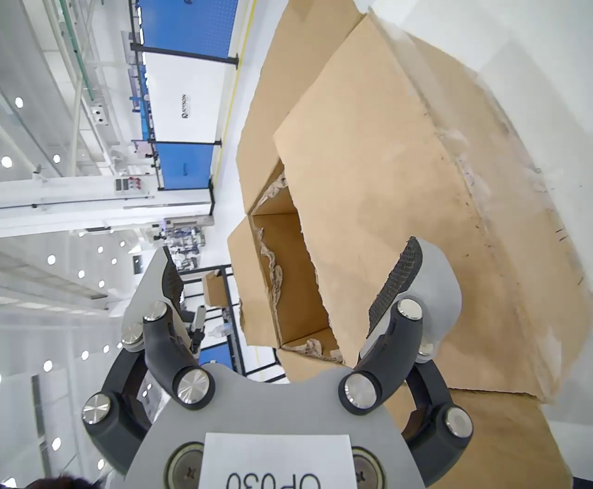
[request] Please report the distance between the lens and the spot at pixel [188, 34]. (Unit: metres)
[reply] I'd estimate 2.16 m.
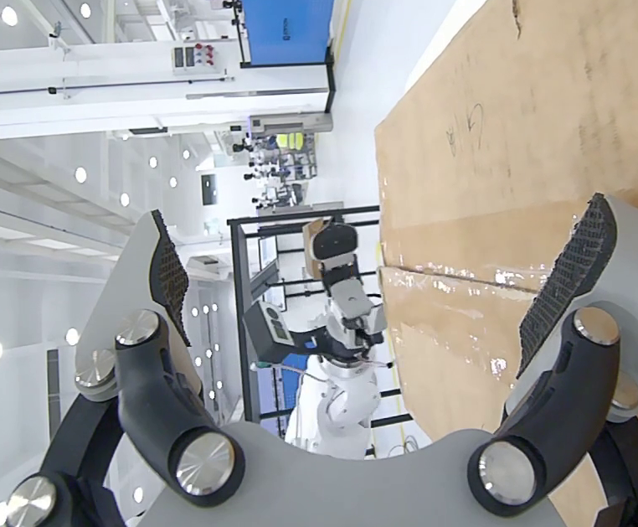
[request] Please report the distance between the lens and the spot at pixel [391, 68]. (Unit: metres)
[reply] I'd estimate 2.49 m.
